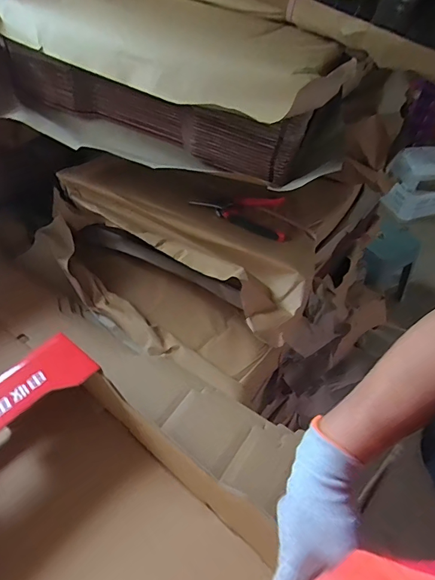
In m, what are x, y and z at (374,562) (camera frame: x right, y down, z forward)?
(0.086, 0.148, 0.229)

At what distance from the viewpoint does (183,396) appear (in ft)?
1.981

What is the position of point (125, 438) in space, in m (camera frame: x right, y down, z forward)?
(-0.123, 0.198, 0.553)

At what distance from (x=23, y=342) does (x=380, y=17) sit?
26.78 inches

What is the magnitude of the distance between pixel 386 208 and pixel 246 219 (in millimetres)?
2100

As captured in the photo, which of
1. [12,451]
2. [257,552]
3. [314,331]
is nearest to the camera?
[257,552]

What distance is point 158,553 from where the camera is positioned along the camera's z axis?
1.615 ft

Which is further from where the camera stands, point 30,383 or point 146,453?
point 146,453

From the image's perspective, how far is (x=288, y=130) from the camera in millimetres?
487

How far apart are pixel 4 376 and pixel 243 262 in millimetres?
384

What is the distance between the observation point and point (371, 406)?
328 millimetres

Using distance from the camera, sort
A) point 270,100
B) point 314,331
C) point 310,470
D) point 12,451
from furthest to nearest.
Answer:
1. point 314,331
2. point 12,451
3. point 270,100
4. point 310,470

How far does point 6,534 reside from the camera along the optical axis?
1.567ft

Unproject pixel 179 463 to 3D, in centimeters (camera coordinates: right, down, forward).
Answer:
(-4.9, 21.8, 52.5)

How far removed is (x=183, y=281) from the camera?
768mm

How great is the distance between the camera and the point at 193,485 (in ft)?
1.697

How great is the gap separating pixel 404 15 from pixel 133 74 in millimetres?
344

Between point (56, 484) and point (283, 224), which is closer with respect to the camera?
point (56, 484)

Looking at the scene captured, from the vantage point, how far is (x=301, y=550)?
1.109 feet

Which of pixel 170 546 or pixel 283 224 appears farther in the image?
pixel 283 224

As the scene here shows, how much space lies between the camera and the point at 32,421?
563 mm

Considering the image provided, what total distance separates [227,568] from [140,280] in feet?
1.581

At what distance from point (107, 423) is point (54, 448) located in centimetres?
7.2
